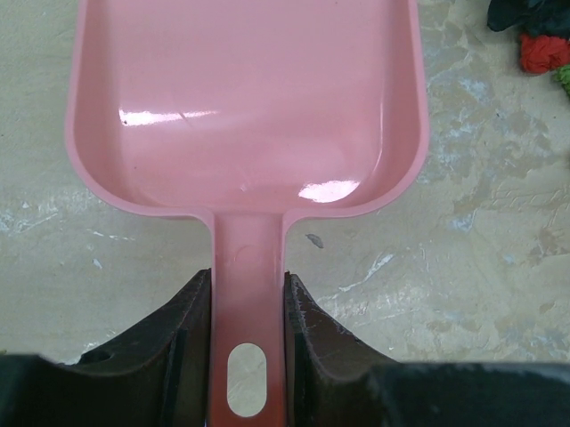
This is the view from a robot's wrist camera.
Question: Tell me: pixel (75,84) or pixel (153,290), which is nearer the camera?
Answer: pixel (75,84)

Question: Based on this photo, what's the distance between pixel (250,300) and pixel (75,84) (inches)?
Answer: 4.3 inches

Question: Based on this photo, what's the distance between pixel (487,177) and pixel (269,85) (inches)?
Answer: 7.9 inches

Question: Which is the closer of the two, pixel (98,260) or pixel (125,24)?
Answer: pixel (125,24)

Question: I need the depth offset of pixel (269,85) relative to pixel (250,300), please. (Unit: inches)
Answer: 1.6 inches

